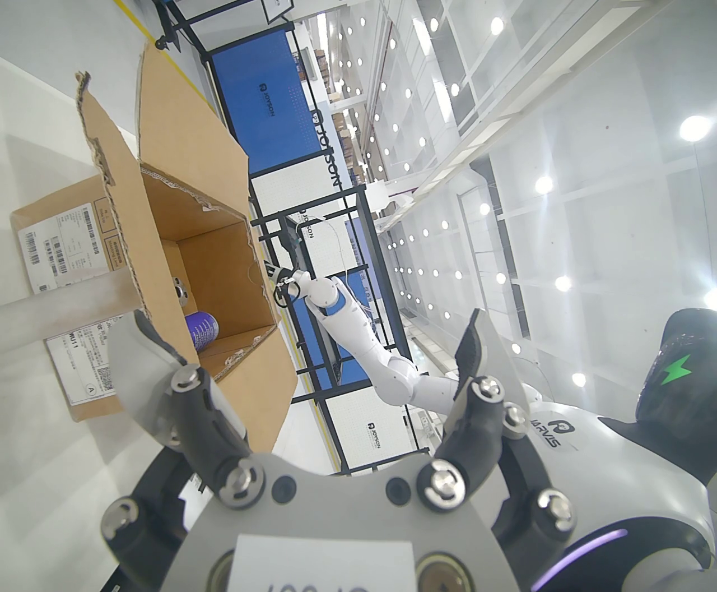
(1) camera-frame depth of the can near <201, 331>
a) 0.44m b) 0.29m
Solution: a) 0.44m
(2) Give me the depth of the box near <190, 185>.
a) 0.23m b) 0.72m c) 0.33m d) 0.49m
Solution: c) 0.33m
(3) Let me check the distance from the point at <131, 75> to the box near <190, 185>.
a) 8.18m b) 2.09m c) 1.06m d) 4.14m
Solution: b) 2.09m
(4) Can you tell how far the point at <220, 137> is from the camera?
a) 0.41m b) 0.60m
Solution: a) 0.41m
